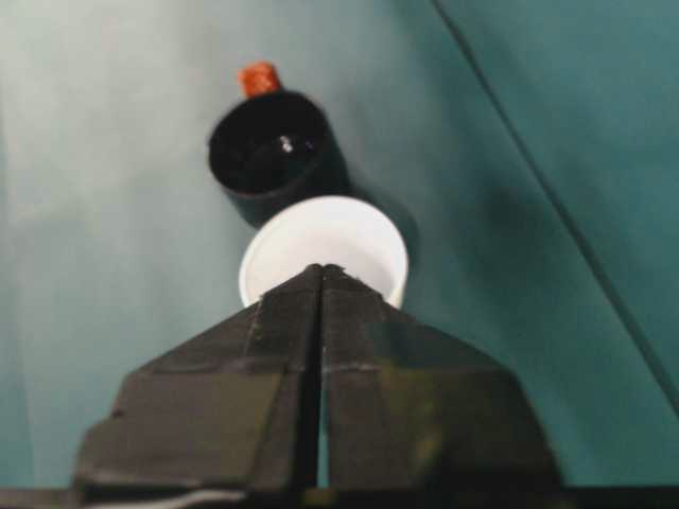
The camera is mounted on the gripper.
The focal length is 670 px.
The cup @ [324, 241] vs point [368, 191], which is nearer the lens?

The cup @ [324, 241]

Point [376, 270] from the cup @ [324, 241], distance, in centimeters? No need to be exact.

Around 3 centimeters

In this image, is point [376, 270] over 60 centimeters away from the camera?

No

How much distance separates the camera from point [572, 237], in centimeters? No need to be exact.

Around 36 centimeters

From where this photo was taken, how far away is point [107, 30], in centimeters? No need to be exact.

Around 54 centimeters

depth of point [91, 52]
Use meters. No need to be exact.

Around 0.54 meters

